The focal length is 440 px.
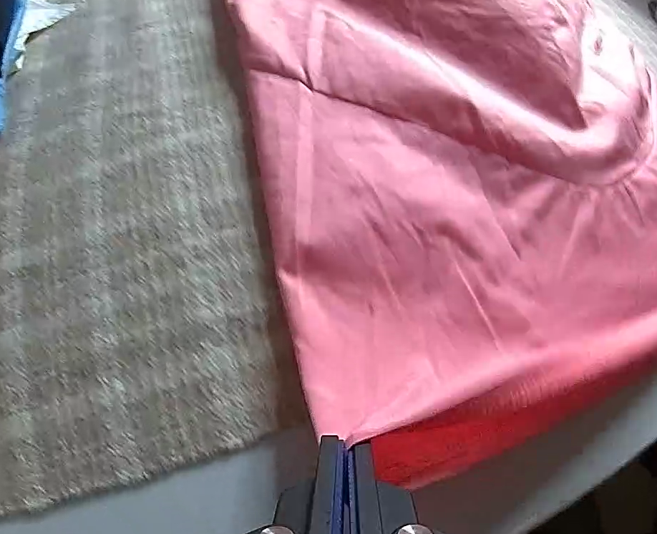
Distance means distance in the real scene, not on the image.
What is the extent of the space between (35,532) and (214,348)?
0.14 meters

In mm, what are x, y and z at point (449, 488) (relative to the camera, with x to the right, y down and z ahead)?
(57, 105, 185)

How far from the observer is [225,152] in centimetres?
26.0

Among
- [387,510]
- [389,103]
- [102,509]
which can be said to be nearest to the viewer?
[387,510]

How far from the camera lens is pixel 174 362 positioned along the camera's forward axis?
206mm

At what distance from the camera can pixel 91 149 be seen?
0.25m

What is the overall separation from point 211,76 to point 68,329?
0.643ft

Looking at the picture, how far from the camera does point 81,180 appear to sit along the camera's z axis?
0.24m

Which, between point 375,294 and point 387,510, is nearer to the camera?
point 387,510

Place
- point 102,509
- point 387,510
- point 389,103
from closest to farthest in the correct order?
point 387,510 → point 102,509 → point 389,103

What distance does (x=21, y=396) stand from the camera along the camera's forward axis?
0.601 feet

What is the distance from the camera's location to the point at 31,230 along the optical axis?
22.4cm

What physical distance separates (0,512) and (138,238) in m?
0.17

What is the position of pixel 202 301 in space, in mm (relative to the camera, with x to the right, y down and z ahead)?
(-65, 17, 221)

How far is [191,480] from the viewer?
0.18 meters

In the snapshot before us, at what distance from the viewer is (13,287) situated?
0.21 meters

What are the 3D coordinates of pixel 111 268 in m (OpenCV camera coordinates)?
(-0.119, -0.002, 0.222)

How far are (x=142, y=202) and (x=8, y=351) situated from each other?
115 millimetres

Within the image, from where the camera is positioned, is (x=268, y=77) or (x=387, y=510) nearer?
(x=387, y=510)

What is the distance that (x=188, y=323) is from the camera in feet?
0.71

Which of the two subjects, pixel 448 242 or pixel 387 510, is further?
pixel 448 242

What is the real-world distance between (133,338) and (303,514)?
15.9 centimetres

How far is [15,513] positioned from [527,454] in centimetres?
27.2
